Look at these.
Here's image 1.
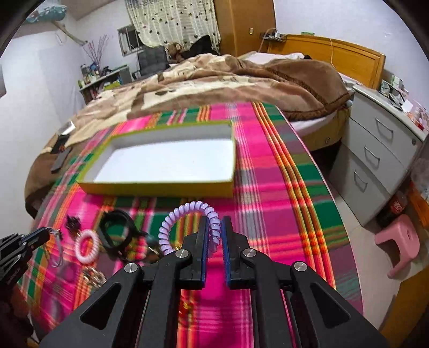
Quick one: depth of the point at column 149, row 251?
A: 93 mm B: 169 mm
B: 169 mm
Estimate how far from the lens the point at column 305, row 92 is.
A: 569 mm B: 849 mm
A: 569 mm
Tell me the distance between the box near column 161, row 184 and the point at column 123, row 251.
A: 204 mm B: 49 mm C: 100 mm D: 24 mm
C: 100 mm
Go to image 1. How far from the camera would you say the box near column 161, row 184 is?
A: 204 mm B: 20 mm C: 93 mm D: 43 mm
A: 204 mm
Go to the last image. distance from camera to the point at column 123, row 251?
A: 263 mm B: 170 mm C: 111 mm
B: 170 mm
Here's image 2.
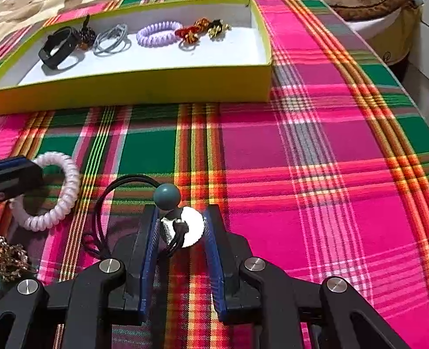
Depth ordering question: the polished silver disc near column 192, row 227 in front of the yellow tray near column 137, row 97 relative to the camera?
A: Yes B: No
A: Yes
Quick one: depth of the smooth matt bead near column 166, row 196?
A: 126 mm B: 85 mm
A: 126 mm
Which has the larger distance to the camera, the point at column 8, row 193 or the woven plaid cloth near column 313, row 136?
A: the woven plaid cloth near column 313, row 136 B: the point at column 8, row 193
A: the woven plaid cloth near column 313, row 136
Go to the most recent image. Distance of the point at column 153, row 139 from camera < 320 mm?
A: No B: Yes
B: Yes
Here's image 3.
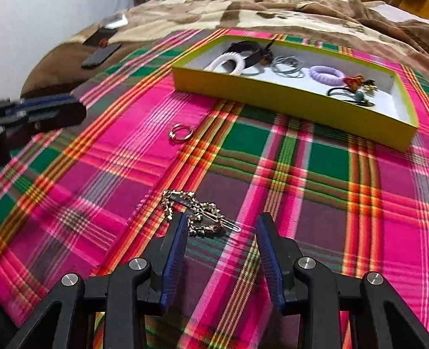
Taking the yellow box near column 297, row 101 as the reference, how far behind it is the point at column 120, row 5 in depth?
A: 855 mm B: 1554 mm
B: 1554 mm
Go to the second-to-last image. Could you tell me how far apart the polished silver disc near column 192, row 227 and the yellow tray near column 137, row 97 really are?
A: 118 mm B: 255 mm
A: 118 mm
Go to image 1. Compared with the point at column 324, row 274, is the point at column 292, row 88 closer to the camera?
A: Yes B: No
B: No
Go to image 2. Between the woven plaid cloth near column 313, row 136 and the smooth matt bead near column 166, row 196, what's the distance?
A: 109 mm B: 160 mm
A: 109 mm
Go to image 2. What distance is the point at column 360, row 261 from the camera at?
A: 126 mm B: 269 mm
A: 126 mm
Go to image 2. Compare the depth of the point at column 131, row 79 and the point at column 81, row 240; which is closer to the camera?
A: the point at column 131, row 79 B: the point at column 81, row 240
B: the point at column 81, row 240
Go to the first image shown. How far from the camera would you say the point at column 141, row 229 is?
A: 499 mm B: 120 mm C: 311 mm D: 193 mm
D: 193 mm
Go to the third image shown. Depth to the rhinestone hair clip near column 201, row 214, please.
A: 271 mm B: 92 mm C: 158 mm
C: 158 mm
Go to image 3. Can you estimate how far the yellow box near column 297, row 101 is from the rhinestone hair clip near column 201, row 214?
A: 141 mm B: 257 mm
A: 141 mm
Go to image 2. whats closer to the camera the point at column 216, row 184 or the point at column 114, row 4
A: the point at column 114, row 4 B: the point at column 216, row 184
B: the point at column 216, row 184
